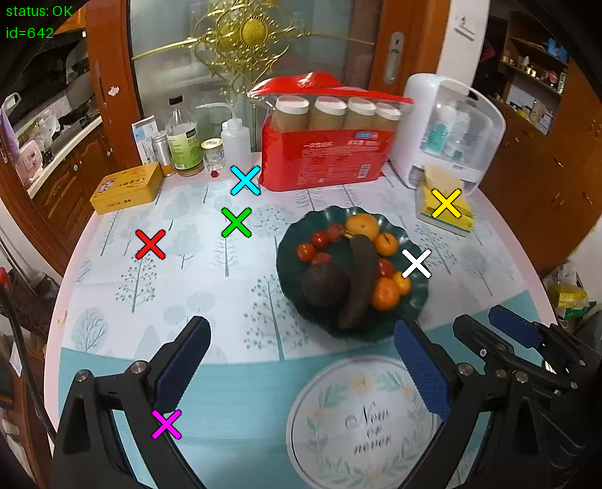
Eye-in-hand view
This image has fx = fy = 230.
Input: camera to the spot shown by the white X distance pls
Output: 34.6 cm
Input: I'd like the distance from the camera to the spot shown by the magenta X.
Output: 19.5 cm
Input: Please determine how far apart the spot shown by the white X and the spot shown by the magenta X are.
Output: 43.6 cm
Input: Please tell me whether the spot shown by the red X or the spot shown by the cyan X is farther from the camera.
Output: The spot shown by the cyan X
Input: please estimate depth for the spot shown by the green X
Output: 40.2 cm
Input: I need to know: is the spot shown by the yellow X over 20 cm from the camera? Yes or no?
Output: Yes
